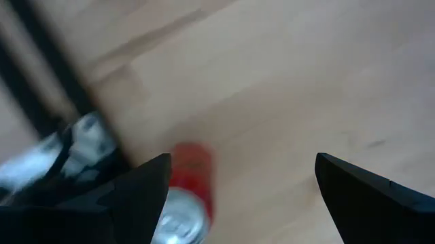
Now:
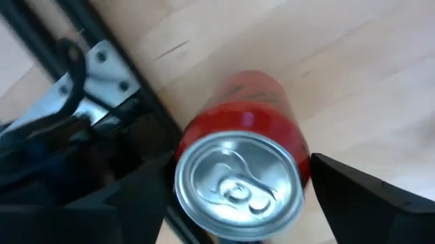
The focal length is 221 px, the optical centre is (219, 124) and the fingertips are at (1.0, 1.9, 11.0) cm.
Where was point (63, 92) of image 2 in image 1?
[49, 147]
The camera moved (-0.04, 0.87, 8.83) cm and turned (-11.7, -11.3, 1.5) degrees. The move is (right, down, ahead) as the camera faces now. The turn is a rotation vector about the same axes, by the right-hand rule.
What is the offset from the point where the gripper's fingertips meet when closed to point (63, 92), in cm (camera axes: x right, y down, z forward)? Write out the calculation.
Same point in image 1: (49, 147)
Lens distortion: small
Corrected for the turn = (49, 147) rotated by (11.7, 11.3, -1.5) degrees = (110, 105)
Shift in x = 110 - 63 = 47 px
Pixels from centre = 110 - 219 = -109 px
Depth = (focal length * move right - pixels from centre * move ahead) / shift = (221 * (-0.04) - (-109) * 8.83) / 47 = (-8.84 - (-962.47)) / 47 = 953.63 / 47 = 20.3 cm
Right of the camera ≈ -14.5 cm
Down from the camera ≈ -3.0 cm
From the fingertips = (right, down, depth) - fingertips = (-14.5, -3.0, 20.3) - (1.0, 1.9, 11.0) = (-15.5, -4.9, 9.3) cm
Would the fingertips close on that exact spot? no
